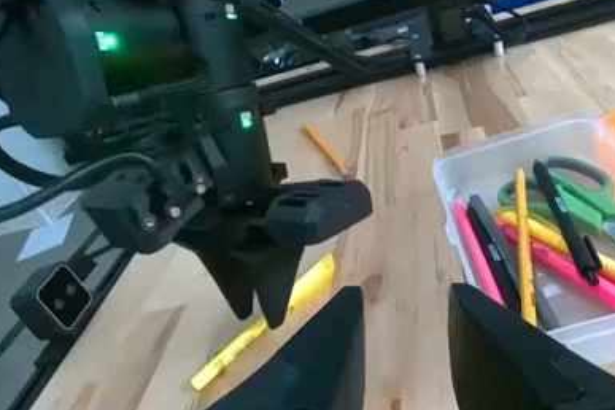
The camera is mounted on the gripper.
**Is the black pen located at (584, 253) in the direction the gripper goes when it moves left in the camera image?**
No.

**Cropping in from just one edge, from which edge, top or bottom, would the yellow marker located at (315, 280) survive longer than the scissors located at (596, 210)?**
Top.

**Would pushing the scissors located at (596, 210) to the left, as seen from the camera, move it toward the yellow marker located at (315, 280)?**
Yes.

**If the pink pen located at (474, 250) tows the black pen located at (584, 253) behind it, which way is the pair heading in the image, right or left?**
Left.

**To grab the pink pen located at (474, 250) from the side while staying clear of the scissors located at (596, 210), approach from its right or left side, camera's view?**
Left.

